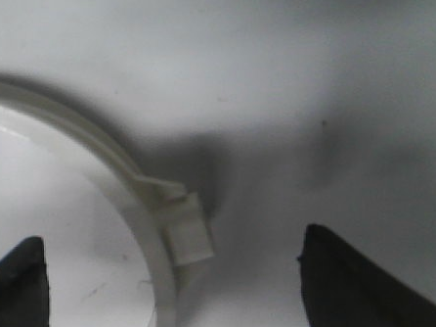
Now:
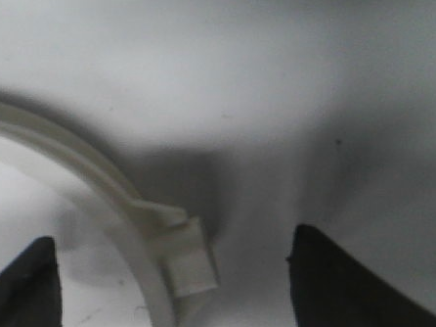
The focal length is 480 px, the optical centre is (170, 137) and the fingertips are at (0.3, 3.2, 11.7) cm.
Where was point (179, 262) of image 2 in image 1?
[179, 231]
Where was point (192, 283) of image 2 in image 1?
[190, 252]
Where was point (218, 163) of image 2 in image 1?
[217, 147]
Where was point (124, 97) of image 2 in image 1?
[128, 81]
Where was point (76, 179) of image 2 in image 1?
[87, 154]
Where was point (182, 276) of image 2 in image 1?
[181, 245]
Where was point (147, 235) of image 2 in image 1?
[150, 207]
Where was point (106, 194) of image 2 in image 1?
[112, 168]
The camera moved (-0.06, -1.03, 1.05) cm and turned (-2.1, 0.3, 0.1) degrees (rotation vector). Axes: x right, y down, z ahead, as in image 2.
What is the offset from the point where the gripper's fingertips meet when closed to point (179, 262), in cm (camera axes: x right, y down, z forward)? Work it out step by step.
Same point in image 1: (179, 231)
Lens distortion: small
Without the rotation = (179, 231) rotated by (2.1, -0.3, -0.1) degrees = (177, 213)
Disparity in y = 213 - 262 = -49 px
Pixels from centre = 213 - 137 = 76 px
Depth = (focal length * move down - pixels from centre * move ahead) / disparity = (480 * (-1.03) - 76 * 1.05) / (-49) = (-494.4 - 79.8) / (-49) = -574.2 / (-49) = 11.7 cm
Right of the camera = (x - centre x) * depth / focal length = (179 - 170) * 11.7 / 480 = 0.2 cm
Down from the camera = (y - centre y) * depth / focal length = (262 - 137) * 11.7 / 480 = 3.0 cm
From the fingertips = (right, down, depth) - fingertips = (0.2, 3.0, 11.7) - (0.3, 3.2, 11.7) = (-0.1, -0.2, 0.0) cm
Between the fingers? yes
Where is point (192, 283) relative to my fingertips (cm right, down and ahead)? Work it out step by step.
Same point in image 1: (190, 252)
Lens distortion: small
Without the rotation = (190, 252) rotated by (2.1, -0.3, -0.1) degrees = (188, 233)
Disparity in y = 233 - 283 = -50 px
Pixels from centre = 233 - 137 = 96 px
Depth = (focal length * move down - pixels from centre * move ahead) / disparity = (480 * (-1.03) - 96 * 1.05) / (-50) = (-494.4 - 100.8) / (-50) = -595.2 / (-50) = 11.9 cm
Right of the camera = (x - centre x) * depth / focal length = (192 - 170) * 11.9 / 480 = 0.5 cm
Down from the camera = (y - centre y) * depth / focal length = (283 - 137) * 11.9 / 480 = 3.6 cm
From the fingertips = (right, down, depth) - fingertips = (0.5, 3.6, 11.9) - (0.3, 3.2, 11.7) = (0.2, 0.4, 0.2) cm
Between the fingers? yes
